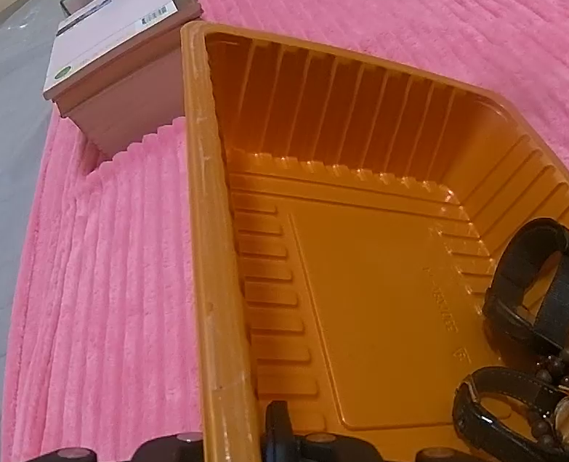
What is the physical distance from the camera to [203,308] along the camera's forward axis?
0.449 feet

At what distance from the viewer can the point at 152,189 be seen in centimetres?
45.3

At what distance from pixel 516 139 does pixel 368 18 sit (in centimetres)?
27.5

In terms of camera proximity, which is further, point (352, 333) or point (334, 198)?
point (334, 198)

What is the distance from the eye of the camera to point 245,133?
11.50 inches

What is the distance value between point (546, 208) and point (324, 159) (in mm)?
129

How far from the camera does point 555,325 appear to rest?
213 millimetres

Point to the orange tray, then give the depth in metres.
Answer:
[201,257], 0.150 metres

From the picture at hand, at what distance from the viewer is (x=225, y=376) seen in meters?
0.12

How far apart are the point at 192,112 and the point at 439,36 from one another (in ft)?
1.09

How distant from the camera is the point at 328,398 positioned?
0.638ft

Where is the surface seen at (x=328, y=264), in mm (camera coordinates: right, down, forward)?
(20, 15, 249)

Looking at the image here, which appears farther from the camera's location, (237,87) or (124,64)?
(124,64)

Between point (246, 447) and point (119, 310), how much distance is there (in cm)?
28.4

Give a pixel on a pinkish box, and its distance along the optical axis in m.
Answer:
(128, 61), 0.466 m

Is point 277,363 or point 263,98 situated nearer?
point 277,363

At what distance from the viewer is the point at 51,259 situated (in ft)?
1.47

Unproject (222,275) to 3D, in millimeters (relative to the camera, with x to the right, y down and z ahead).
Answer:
(-17, 12, 145)

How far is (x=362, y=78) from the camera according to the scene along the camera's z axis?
0.29 metres

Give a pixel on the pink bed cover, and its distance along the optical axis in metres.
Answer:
(528,3), 0.447 metres

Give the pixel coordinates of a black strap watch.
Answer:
(539, 282)
